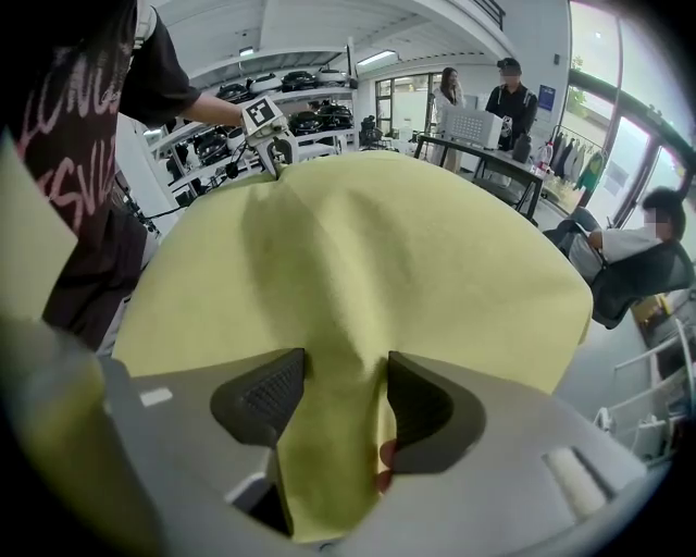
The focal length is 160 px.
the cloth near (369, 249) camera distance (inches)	7
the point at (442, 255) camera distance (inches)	6
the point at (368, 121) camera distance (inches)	152
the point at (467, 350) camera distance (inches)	4
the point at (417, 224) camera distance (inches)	8
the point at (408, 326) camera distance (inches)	5
